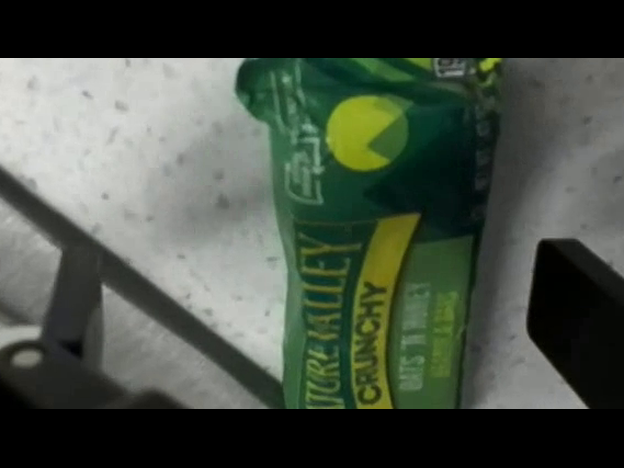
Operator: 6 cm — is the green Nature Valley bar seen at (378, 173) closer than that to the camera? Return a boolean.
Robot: False
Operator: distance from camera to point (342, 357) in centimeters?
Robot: About 17.5 cm
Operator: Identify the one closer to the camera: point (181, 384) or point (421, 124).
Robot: Point (421, 124)
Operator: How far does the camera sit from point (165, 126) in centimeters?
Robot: About 16.6 cm
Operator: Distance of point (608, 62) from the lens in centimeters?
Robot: About 16.9 cm
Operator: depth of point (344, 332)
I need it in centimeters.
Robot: About 17.0 cm
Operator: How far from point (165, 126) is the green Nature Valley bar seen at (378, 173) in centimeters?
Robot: About 4.7 cm
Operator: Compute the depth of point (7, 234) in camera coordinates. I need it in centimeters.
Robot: About 17.6 cm
